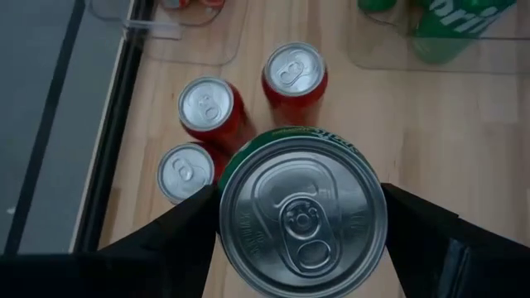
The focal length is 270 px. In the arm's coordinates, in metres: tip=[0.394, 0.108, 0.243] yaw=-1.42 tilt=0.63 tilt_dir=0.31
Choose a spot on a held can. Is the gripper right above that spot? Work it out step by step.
Held can: at (302, 217)
Going straight down, the gripper lands at: (291, 198)
Offset right in the image ≈ 0.004 m
Offset up in the image ≈ -0.009 m
Image right, in the arm's axes = (cos(yaw), sin(yaw)) = (cos(-1.42), sin(-1.42)) = (0.150, -0.989)
Image up, in the arm's axes = (-sin(yaw), cos(yaw)) = (0.989, 0.150)
Move = offset right * image right + offset up * image up = 0.004 * (0.150, -0.989) + (-0.009) * (0.989, 0.150) = (-0.008, -0.005) m
Target = tip + move = (0.394, 0.108) + (-0.008, -0.005) = (0.386, 0.103) m
Distance to move = sqrt((-0.008)^2 + (-0.005)^2) = 0.009 m
Lined up (within 0.02 m)? 0.009 < 0.02, so yes
